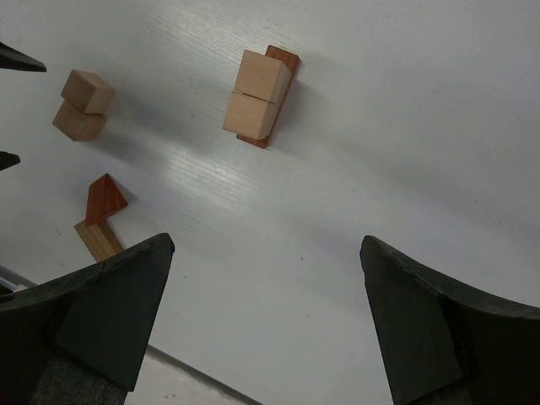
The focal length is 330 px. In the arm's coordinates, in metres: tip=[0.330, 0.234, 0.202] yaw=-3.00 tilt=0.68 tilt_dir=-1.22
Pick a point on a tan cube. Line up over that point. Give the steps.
Tan cube: pixel (87, 92)
Going straight down, the gripper lands at: (306, 180)
Error right in the image ≈ -0.208 m
Error up in the image ≈ 0.086 m
Image right, in the arm's axes = (cos(yaw), sin(yaw)) = (cos(-3.00), sin(-3.00)) = (-0.990, -0.141)
Image up, in the arm's axes = (-sin(yaw), cos(yaw)) = (0.141, -0.990)
Move = error right × image right + error up × image up = -0.208 × (-0.990, -0.141) + 0.086 × (0.141, -0.990) = (0.218, -0.056) m
New position = tip + move = (0.330, 0.234) + (0.218, -0.056) = (0.548, 0.178) m
Distance to move = √(0.218² + (-0.056)²) = 0.225 m
Lined up before moving (within 0.02 m)? 0.225 ≥ 0.02, so no
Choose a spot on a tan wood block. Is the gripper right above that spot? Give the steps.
Tan wood block: pixel (263, 76)
Going straight down, the gripper lands at: (306, 180)
Error right in the image ≈ -0.025 m
Error up in the image ≈ 0.088 m
Image right, in the arm's axes = (cos(yaw), sin(yaw)) = (cos(-3.00), sin(-3.00)) = (-0.990, -0.141)
Image up, in the arm's axes = (-sin(yaw), cos(yaw)) = (0.141, -0.990)
Move = error right × image right + error up × image up = -0.025 × (-0.990, -0.141) + 0.088 × (0.141, -0.990) = (0.037, -0.084) m
New position = tip + move = (0.330, 0.234) + (0.037, -0.084) = (0.367, 0.150) m
Distance to move = √(0.037² + (-0.084)²) = 0.092 m
Lined up (within 0.02 m)? 0.092 ≥ 0.02, so no
